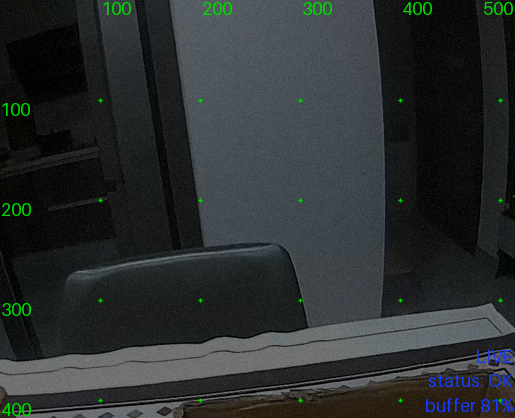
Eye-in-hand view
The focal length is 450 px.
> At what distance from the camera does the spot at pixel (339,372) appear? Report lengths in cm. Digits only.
52
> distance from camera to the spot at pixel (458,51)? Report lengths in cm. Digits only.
264
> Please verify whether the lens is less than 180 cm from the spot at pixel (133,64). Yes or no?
Yes.
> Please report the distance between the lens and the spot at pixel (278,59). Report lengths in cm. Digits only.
126
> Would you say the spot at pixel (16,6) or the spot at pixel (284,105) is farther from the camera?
spot at pixel (16,6)
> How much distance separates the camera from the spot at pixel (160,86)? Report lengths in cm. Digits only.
124
